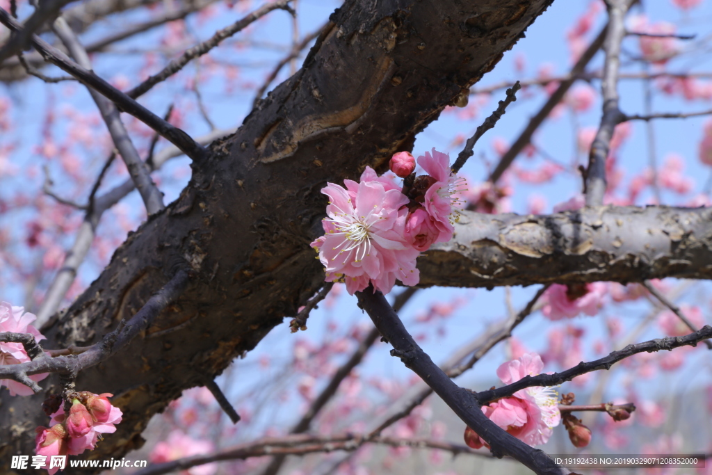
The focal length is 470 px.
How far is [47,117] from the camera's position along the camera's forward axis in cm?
761

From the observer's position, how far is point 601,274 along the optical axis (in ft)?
4.92

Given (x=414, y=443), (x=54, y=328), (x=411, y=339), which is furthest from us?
(x=414, y=443)

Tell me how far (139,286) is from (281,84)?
2.18 ft

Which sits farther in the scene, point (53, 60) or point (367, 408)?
point (367, 408)

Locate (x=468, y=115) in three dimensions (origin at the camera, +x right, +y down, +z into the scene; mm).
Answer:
(1561, -1681, 6461)

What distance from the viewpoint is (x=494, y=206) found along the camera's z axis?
2.77 metres

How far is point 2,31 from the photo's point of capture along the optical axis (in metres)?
3.02

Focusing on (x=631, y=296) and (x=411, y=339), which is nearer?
(x=411, y=339)

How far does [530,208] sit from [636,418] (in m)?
4.63

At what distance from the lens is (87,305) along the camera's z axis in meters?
1.36

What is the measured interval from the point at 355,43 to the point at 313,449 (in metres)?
1.56

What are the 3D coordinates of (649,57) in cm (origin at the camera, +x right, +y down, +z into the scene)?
(177, -109, 282)

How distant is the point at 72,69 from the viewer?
1.04 meters

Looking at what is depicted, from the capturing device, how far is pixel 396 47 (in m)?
0.81

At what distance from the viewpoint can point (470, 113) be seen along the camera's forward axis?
636 centimetres

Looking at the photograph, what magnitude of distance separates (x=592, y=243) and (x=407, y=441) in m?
1.14

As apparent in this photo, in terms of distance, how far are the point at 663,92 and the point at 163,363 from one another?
7457 millimetres

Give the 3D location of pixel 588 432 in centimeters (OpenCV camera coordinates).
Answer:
(57, 48, 115)

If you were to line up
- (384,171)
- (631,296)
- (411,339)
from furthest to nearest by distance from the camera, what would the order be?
(631,296) → (384,171) → (411,339)

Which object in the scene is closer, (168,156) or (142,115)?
(142,115)

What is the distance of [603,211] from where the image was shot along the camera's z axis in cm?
157

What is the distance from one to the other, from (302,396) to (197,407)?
147 cm
